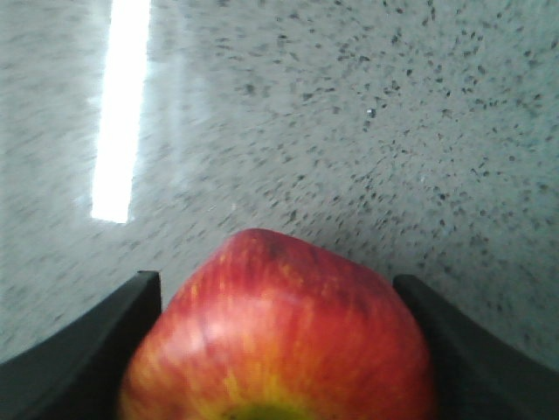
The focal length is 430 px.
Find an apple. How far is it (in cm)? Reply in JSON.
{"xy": [282, 330], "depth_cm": 7.9}
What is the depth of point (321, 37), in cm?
16.2
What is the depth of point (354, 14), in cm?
15.9
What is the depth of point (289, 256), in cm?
9.4
